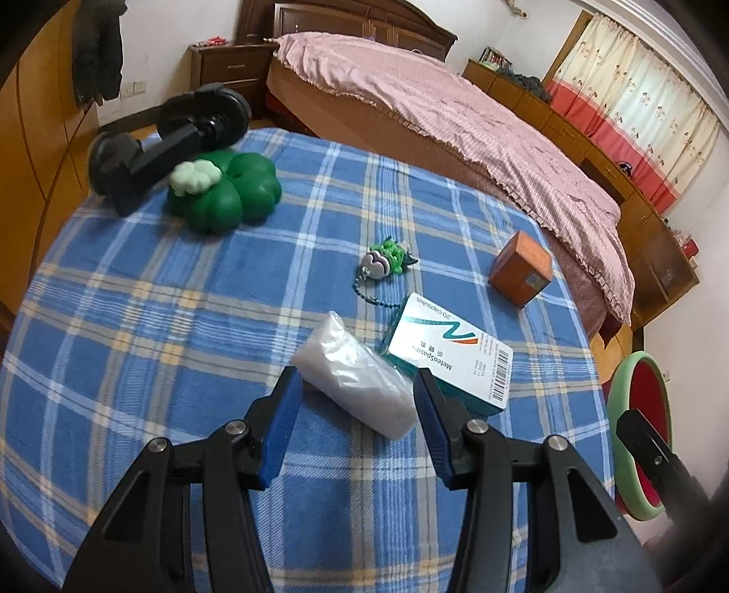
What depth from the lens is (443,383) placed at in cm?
15.2

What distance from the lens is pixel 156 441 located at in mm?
61

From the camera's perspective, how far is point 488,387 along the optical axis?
6.12 inches

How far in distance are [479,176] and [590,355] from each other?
60.9 cm

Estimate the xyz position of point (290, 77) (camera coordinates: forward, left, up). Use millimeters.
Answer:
(999, 342, 1085)

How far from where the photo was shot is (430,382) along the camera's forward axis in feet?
0.341

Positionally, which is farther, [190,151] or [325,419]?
[190,151]

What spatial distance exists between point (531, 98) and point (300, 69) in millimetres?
2502

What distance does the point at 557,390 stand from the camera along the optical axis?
0.195 metres

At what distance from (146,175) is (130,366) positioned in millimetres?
150

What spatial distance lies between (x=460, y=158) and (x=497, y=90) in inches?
105.58

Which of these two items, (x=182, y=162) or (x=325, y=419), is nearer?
(x=325, y=419)

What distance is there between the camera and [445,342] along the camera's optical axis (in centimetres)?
16.4

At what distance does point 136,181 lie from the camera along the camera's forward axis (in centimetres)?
15.2

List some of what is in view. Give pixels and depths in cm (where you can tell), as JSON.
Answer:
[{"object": "plaid worktop", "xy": [182, 319], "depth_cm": 14.3}, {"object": "medicine box", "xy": [449, 353], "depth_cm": 16.0}, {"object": "clear plastic bag", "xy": [353, 373]}]

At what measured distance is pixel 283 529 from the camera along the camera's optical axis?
0.101 meters

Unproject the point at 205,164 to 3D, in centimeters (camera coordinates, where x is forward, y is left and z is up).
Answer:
(16.3, 11.3, 10.0)
